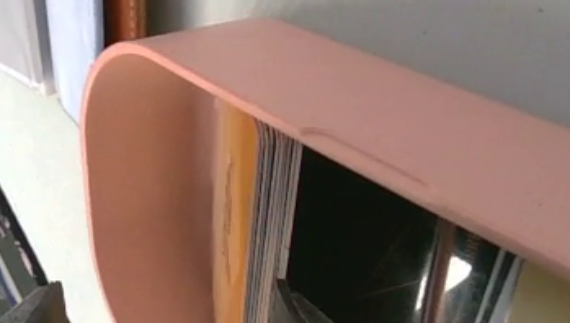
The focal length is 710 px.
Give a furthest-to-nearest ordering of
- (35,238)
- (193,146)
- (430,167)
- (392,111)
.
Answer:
(35,238) → (193,146) → (392,111) → (430,167)

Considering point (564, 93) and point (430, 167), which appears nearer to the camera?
point (430, 167)

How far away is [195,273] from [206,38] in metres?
0.088

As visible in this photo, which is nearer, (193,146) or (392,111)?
(392,111)

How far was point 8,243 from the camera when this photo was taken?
0.417 metres

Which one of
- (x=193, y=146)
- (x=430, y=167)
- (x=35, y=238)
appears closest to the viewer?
(x=430, y=167)

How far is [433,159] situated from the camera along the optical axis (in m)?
0.110

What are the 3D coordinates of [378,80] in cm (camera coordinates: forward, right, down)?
(14.2, 1.7, -1.5)

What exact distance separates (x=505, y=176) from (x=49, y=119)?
0.807 ft

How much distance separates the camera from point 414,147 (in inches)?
4.45

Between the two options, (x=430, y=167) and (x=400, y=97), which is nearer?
(x=430, y=167)

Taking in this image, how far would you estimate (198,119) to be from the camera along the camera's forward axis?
200mm

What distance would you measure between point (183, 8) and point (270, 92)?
0.089m

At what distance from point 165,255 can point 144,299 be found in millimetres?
15

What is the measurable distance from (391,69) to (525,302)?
52 mm

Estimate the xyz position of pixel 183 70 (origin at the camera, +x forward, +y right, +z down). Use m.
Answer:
(0.137, -0.020, -0.018)

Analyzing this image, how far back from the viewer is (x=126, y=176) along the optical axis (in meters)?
0.199

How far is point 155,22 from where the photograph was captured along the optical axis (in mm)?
221

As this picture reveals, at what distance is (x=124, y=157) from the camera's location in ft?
0.640

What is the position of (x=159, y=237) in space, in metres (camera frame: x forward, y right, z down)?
(0.214, -0.039, 0.023)

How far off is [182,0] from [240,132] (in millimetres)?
75

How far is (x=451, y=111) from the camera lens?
131 millimetres

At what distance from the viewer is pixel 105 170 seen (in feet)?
0.635
